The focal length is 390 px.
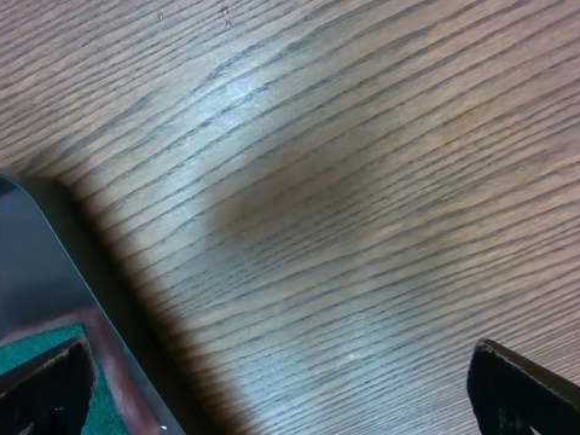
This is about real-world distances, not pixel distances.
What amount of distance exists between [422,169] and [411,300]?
0.076 metres

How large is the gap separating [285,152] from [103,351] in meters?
0.156

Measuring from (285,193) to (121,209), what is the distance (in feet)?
0.298

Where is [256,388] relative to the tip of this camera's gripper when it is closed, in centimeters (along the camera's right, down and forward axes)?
(-1.8, 7.1, 14.6)

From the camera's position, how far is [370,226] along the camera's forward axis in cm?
22.1

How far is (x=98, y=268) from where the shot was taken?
203 mm

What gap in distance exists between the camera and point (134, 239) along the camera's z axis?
0.217 meters

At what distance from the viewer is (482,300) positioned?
0.767 feet

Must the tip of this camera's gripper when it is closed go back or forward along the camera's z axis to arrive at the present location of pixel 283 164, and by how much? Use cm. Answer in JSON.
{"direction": "forward", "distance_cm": 11.6}

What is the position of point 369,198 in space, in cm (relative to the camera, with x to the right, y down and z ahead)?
(4.3, -1.0, 21.7)

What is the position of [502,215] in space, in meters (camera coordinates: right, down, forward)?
(0.119, -0.001, 0.223)

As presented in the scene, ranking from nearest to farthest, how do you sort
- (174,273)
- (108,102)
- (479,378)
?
(479,378), (108,102), (174,273)

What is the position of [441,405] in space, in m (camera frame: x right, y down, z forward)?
(0.096, 0.119, 0.249)

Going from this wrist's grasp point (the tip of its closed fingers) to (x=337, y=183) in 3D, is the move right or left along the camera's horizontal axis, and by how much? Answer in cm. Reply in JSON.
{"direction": "right", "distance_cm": 2.9}

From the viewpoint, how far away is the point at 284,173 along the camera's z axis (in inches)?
8.35

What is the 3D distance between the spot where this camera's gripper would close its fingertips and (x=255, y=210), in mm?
128

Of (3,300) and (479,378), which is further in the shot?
(3,300)

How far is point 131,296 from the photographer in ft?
0.732

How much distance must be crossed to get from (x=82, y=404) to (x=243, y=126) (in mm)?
150

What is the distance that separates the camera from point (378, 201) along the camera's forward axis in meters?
0.218

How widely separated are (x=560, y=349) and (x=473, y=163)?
0.132 m

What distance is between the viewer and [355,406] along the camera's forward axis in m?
0.246

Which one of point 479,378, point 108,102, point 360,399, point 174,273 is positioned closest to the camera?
point 479,378

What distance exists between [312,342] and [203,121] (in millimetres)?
142

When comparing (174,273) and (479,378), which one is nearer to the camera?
(479,378)

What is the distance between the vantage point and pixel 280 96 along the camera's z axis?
0.203 metres

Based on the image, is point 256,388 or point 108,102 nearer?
point 108,102
